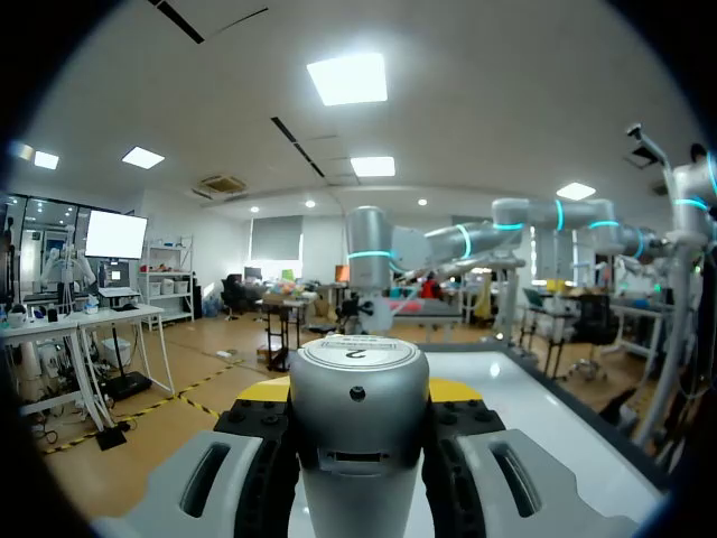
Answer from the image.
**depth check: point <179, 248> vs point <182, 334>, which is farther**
Point <179, 248>

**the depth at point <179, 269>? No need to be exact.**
3.8 meters

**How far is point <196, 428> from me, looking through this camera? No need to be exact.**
1.0 meters

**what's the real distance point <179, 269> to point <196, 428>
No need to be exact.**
4.0 meters

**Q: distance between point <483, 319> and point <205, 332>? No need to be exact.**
5.0 meters

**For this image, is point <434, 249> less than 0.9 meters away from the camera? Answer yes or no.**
Yes

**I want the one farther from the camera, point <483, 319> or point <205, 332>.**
Point <483, 319>

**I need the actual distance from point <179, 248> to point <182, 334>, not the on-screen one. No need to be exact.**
1.8 meters

